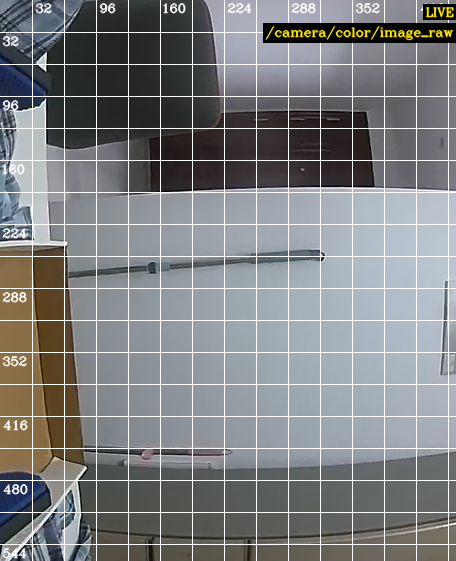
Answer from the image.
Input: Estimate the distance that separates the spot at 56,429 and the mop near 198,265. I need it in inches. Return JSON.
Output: {"answer_in": 40.8}
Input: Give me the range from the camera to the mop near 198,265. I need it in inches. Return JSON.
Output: {"answer_in": 56.3}
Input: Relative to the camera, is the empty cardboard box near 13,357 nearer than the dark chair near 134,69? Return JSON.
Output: {"answer": true}
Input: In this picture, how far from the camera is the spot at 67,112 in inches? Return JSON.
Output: {"answer_in": 40.7}
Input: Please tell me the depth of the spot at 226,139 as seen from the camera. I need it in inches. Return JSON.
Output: {"answer_in": 159.1}
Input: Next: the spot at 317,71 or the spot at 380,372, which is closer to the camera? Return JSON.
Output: {"answer": "spot at 380,372"}
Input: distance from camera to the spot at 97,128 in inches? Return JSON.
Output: {"answer_in": 42.0}
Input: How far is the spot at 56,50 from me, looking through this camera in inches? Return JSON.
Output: {"answer_in": 36.6}
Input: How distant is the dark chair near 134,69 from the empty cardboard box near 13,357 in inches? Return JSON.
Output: {"answer_in": 32.0}
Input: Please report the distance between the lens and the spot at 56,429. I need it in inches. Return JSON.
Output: {"answer_in": 16.4}
